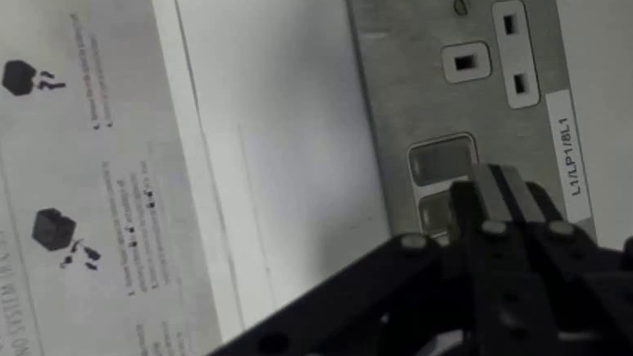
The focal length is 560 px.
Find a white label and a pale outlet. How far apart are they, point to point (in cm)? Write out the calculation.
White label: pixel (558, 100), depth ≈ 21.7 cm
Pale outlet: pixel (507, 10), depth ≈ 20.9 cm
Offset across the image ≈ 3.9 cm
Depth offset = 21.7 − 20.9 = 0.8 cm
Total distance = √(offset across the image² + depth offset²) = √(3.9² + 0.8²) = 4.0 cm
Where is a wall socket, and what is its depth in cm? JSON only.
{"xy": [456, 30], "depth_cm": 20.0}
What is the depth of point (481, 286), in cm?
9.8
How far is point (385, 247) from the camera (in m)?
0.12
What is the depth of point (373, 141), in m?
0.19
